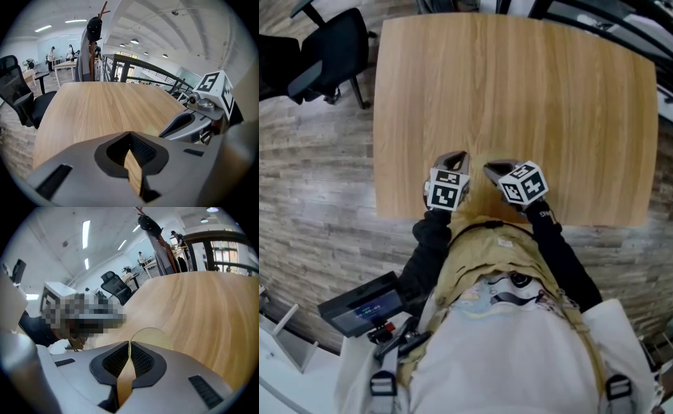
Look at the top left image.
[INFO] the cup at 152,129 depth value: 269 mm
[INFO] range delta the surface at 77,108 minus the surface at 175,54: -3478 mm
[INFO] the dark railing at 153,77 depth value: 5594 mm
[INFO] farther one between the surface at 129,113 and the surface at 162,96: the surface at 162,96
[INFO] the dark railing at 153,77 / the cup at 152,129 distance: 6387 mm
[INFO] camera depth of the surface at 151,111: 372 mm
